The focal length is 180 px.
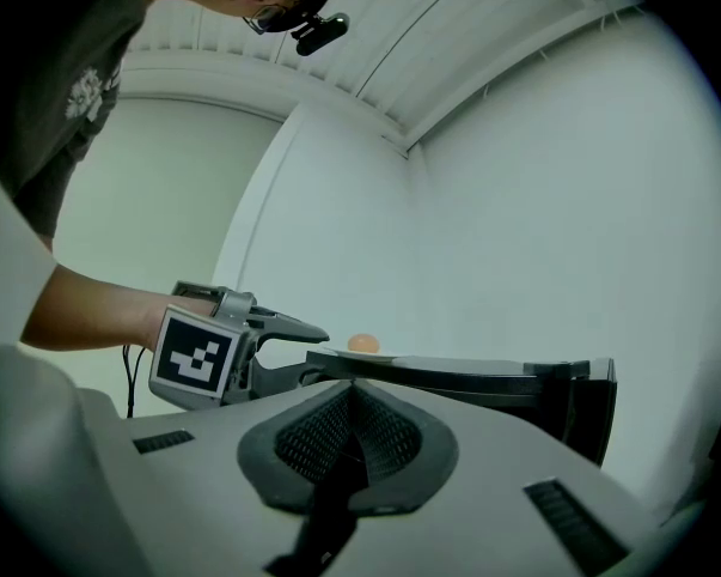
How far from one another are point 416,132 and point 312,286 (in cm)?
143.4

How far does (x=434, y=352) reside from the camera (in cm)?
87.3

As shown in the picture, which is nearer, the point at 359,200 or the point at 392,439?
the point at 392,439

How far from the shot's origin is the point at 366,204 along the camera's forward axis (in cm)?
97.2

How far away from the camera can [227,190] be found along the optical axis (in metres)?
0.716

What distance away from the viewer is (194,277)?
1.955 ft

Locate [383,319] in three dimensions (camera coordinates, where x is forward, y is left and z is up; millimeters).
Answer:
(870, -111, -149)

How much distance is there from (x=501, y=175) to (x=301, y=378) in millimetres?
1164

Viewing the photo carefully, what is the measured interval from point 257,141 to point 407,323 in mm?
1390

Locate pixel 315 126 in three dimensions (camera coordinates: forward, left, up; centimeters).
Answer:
(92.6, 29.2, 105.8)

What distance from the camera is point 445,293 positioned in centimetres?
89.9

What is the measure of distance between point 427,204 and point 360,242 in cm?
57.0

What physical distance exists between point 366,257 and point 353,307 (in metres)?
0.260

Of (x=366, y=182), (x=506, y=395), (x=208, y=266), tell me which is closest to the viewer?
(x=506, y=395)

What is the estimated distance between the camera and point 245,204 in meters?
0.651

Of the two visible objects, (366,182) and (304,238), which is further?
(366,182)

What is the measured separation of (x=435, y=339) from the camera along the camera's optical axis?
34.85 inches

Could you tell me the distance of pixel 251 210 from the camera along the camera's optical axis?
26.03 inches

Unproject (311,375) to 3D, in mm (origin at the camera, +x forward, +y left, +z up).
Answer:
(199, 59, -104)

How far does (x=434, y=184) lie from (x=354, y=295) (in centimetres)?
91.8

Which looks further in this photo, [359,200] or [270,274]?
[359,200]

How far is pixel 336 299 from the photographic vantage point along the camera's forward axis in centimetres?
77.5

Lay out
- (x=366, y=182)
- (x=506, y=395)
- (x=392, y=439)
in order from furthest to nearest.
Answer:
(x=366, y=182) → (x=506, y=395) → (x=392, y=439)
